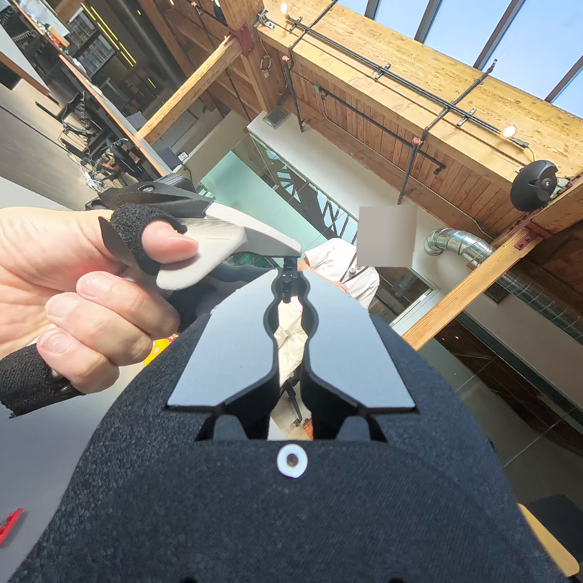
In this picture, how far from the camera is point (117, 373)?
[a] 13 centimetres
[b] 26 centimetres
[a] 13 centimetres
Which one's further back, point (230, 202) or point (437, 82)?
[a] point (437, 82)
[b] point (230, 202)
[b] point (230, 202)
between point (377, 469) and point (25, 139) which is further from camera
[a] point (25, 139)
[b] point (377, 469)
[a] point (25, 139)
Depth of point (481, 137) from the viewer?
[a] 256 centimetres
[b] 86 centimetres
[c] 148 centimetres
[a] 256 centimetres
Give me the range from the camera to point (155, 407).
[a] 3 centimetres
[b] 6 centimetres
[b] 6 centimetres
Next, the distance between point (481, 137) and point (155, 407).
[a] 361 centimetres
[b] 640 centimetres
[a] 361 centimetres
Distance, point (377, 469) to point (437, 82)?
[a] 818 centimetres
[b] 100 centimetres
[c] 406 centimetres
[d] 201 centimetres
[c] 406 centimetres
